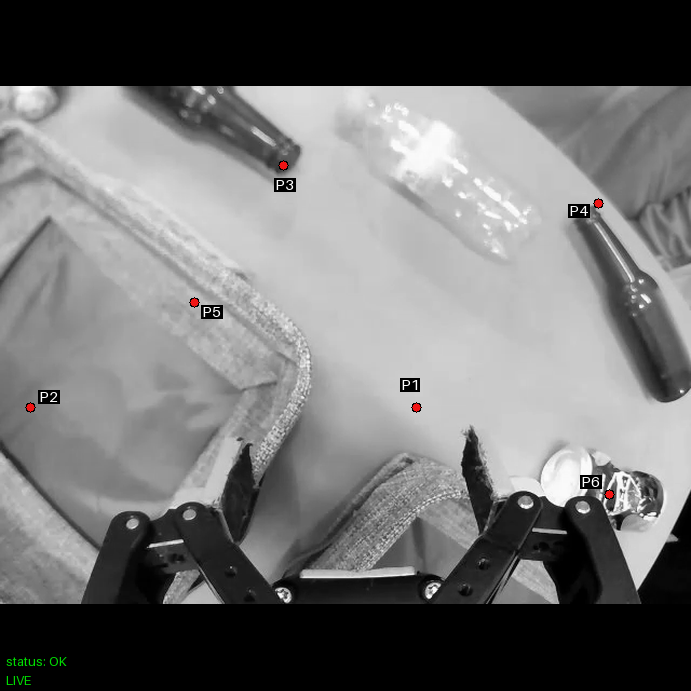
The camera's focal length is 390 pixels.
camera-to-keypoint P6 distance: 9.6 in.
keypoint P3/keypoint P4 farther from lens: Keypoint P4.
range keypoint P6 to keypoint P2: 17.6 in.
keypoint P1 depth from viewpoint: 10.6 in.
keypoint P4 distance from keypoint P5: 15.1 in.
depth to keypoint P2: 8.8 in.
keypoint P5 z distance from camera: 9.5 in.
